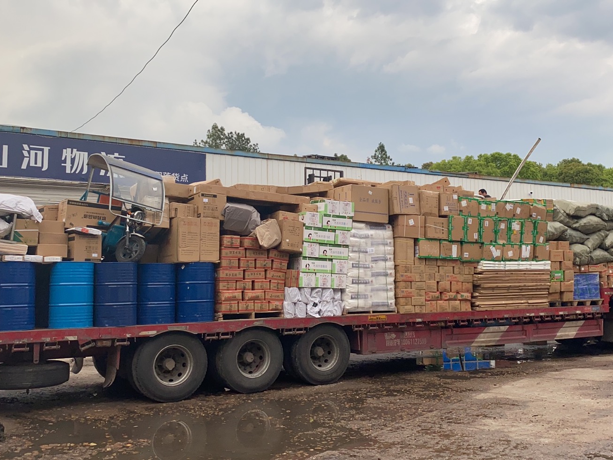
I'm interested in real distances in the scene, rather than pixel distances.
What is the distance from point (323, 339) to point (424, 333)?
2103mm

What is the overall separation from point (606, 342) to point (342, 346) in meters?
8.28

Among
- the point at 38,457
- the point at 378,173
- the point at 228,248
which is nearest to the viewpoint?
the point at 38,457

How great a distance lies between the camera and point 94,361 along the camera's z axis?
403 inches

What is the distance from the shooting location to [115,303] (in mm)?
8418

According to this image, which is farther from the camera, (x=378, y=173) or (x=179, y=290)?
(x=378, y=173)

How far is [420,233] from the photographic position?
11.0m

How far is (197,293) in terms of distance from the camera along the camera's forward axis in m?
9.03

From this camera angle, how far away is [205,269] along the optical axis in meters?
9.12

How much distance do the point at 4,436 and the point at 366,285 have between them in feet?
19.1

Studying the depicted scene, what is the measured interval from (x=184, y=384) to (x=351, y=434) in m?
2.95

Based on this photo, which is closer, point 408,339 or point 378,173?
point 408,339

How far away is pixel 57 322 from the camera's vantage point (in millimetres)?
8036

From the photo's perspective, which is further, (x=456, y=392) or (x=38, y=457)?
(x=456, y=392)

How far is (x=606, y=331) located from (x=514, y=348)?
228 cm

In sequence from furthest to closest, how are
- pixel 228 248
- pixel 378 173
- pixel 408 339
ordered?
pixel 378 173 → pixel 408 339 → pixel 228 248

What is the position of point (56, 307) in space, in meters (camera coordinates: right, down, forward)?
(-3.17, 0.99, 8.07)

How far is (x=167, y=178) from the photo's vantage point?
9.92 meters

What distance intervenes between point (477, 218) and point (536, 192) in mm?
12979

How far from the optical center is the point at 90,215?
28.7 ft

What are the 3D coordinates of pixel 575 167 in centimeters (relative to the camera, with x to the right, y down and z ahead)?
(2778, -646, 6373)

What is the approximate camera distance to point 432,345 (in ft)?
37.5

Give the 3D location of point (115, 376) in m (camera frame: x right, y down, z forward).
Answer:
(-2.65, 2.03, 8.77)
